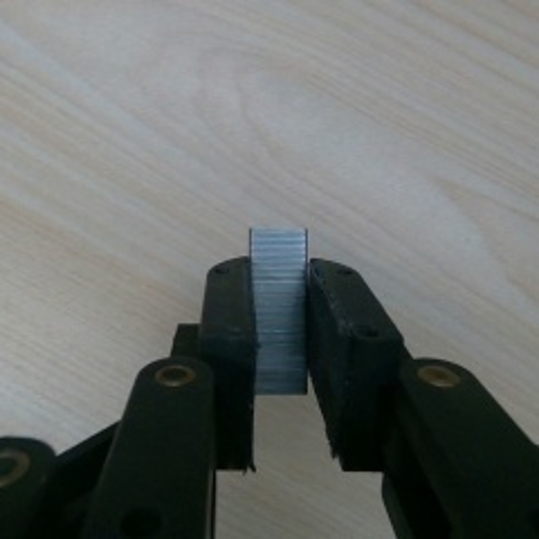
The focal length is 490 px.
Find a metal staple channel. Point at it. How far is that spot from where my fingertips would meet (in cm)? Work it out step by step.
Where the fingertips would meet: pixel (275, 297), depth ≈ 11.2 cm
Metal staple channel: pixel (279, 243), depth ≈ 9.7 cm
Ahead = object depth - fingertip depth = 9.7 - 11.2 = -1.5 cm
Right of the fingertips ≈ 0.0 cm
Down from the fingertips ≈ -1.2 cm
Straight-line distance = √(ahead² + right² + down²) = √((-1.5)² + 0.0² + (-1.2)²) = 1.9 cm
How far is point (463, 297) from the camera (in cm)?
14.6
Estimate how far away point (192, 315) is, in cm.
14.3
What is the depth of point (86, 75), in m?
0.151
